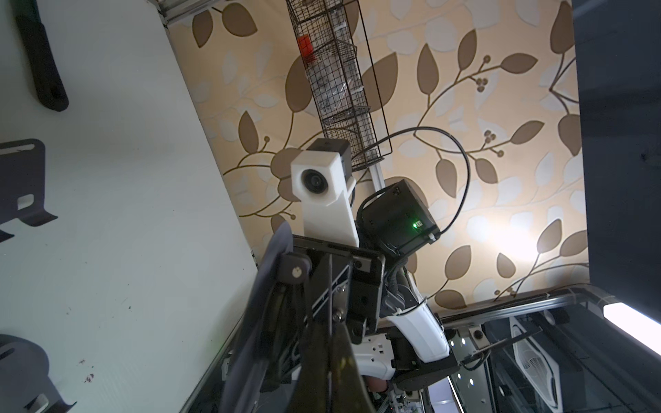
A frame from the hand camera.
Estimate the camera's range to the spot at pixel (350, 137).
A: 62.3 cm
B: 40.4 cm
Answer:
A
between the spot at pixel (84, 204) and the spot at pixel (530, 92) which is further from camera
A: the spot at pixel (530, 92)
B: the spot at pixel (84, 204)
Answer:
A
At what distance from the camera does the spot at pixel (558, 260) appear?
A: 67.6 cm
B: 45.8 cm
Answer:
A
Give me the range from the camera to the spot at pixel (456, 239).
A: 17.5 cm
B: 68.9 cm
C: 34.7 cm
Answer:
B
Along the viewing direction, how far away is the spot at pixel (71, 185)?
A: 18.0 cm
B: 80.8 cm
C: 49.0 cm
D: 29.7 cm
Answer:
D
14 cm — is the spot at pixel (116, 292) closer than that to the camera?
A: No
B: Yes
Answer:
A
